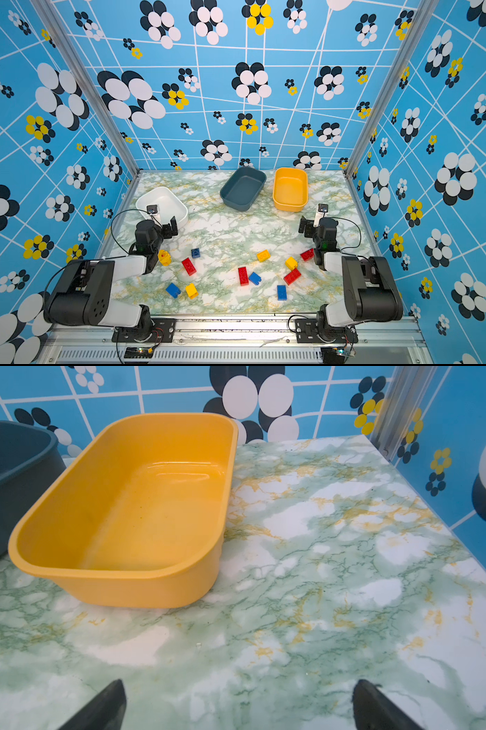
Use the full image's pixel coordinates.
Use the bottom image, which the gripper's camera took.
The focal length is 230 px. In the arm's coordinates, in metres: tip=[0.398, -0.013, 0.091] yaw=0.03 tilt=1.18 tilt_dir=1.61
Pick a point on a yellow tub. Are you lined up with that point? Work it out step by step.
Yellow tub: at (139, 511)
Where the gripper would land if lowered straight down: (237, 725)
Error right in the image ≈ -0.117 m
Error up in the image ≈ 0.205 m
Image right, in the arm's axes = (cos(yaw), sin(yaw)) = (cos(0.03), sin(0.03)) = (1.000, 0.030)
Image up, in the arm's axes = (-sin(yaw), cos(yaw)) = (-0.030, 1.000)
Move = error right · image right + error up · image up = -0.117 · (1.000, 0.030) + 0.205 · (-0.030, 1.000) = (-0.123, 0.201) m
New position = tip + move = (0.398, -0.013) + (-0.123, 0.201) = (0.275, 0.188) m
Distance to move = √((-0.123)² + 0.201²) = 0.236 m
Lined up (within 0.02 m)? 0.236 ≥ 0.02, so no
